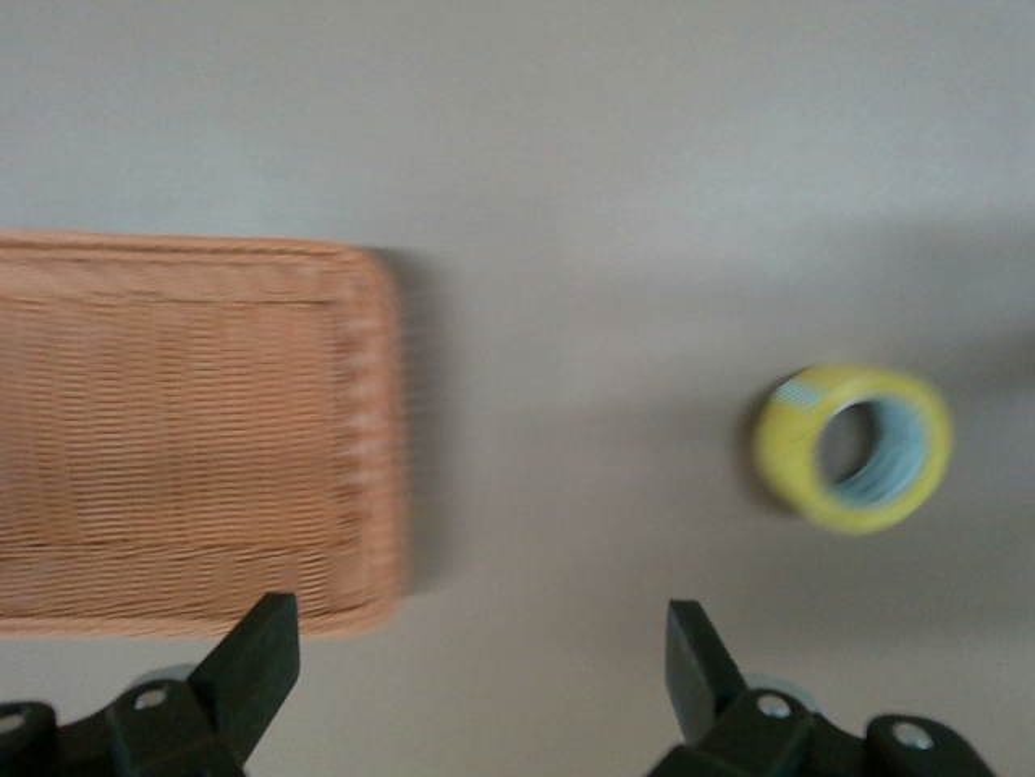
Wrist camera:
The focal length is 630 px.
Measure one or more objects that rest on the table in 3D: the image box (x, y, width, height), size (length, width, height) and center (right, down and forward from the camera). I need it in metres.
1. yellow tape roll: [754, 364, 199, 170]; [0.116, 0.109, 0.046]; [0.225, 0.039, 0.427] m

